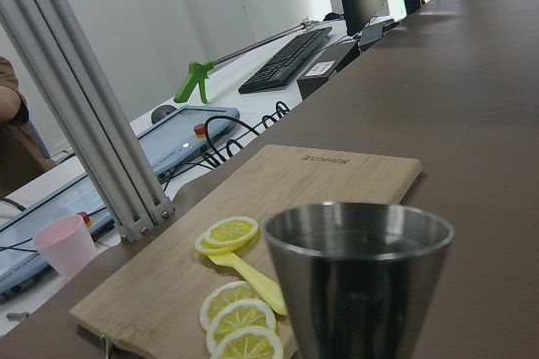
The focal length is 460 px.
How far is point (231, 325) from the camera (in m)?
0.372
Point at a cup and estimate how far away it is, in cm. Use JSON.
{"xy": [357, 264], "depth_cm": 9.7}
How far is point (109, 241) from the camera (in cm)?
77.0
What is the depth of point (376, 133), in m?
0.652
